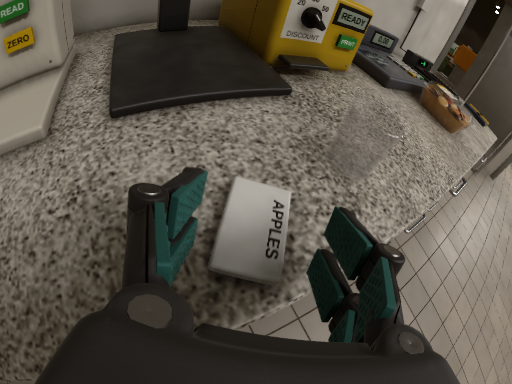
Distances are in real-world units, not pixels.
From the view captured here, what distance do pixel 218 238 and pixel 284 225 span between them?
0.050 metres

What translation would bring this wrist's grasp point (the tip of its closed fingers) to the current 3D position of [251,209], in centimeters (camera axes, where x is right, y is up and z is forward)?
(-0.7, 1.2, 4.8)

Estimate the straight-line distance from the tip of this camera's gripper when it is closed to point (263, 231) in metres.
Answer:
0.040

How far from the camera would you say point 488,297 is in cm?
110.2

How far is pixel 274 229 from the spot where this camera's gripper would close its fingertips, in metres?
0.043

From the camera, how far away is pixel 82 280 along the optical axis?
4.85 inches

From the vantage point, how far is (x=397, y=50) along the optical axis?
0.889 metres

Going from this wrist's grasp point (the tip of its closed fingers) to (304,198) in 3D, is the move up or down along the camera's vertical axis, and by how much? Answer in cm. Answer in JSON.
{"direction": "up", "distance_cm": 1.9}

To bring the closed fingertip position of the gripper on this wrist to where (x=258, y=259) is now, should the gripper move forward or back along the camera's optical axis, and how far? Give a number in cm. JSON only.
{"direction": "forward", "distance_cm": 2.6}

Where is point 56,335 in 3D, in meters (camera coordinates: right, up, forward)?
(-0.134, -0.096, 0.094)

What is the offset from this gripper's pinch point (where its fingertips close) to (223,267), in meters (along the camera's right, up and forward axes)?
(-0.024, -0.024, 0.018)

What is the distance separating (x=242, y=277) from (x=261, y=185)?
7.6 centimetres

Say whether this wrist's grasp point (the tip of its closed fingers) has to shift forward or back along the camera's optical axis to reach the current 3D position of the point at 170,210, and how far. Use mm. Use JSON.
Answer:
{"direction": "back", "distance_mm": 39}

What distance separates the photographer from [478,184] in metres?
2.079

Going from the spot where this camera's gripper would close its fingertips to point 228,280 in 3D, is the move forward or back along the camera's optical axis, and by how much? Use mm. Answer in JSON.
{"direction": "forward", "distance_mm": 25}

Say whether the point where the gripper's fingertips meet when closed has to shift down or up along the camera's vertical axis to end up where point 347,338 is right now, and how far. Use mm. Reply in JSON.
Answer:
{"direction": "down", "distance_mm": 32}

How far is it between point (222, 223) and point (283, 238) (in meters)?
0.045

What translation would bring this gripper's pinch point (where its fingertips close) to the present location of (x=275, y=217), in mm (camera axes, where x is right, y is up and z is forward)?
(11, 6, 48)

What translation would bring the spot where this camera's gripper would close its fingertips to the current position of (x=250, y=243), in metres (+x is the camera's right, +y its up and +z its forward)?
(-0.007, -0.010, 0.032)

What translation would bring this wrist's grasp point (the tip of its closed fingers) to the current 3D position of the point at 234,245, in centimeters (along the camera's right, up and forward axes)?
(-1.8, -1.1, 2.8)
